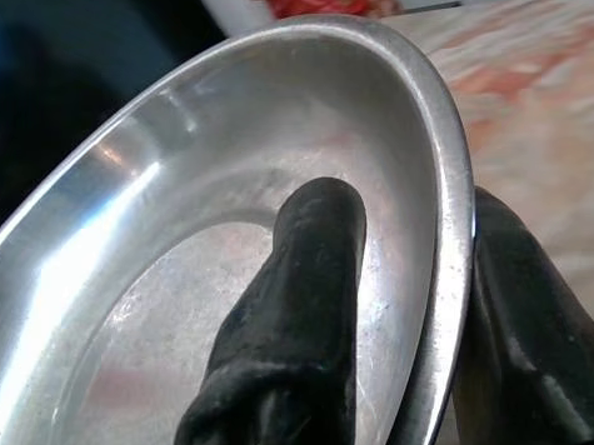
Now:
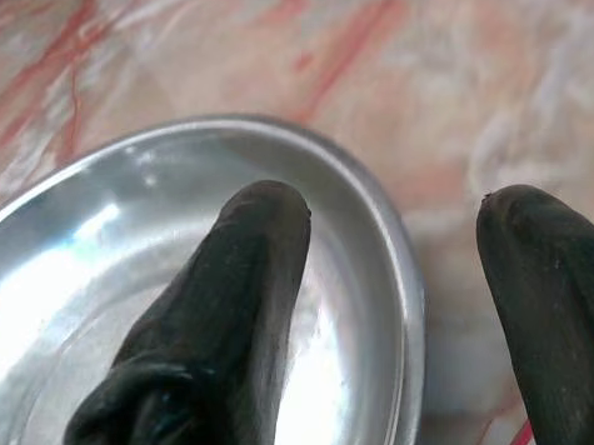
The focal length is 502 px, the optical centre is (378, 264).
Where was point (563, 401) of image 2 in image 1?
on the gripper
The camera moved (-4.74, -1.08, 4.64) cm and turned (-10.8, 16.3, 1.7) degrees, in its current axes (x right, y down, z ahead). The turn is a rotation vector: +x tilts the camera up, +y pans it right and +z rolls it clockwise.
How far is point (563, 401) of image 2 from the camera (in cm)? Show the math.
Same point in image 1: it moves with the camera, so can't triangulate
Depth by eye ≈ 6.7 cm
